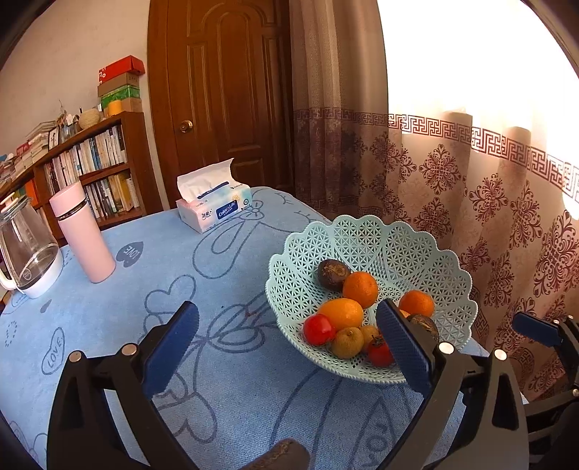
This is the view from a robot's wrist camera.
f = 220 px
camera depth of the spot at (167, 314): 8.8 inches
more distant: the spot at (307, 247) or the spot at (219, 345): the spot at (307, 247)
the spot at (402, 135) range from camera: 19.8 inches
the spot at (205, 398) distance from viewpoint: 5.7 inches
estimated depth of the spot at (247, 388): 6.2 inches
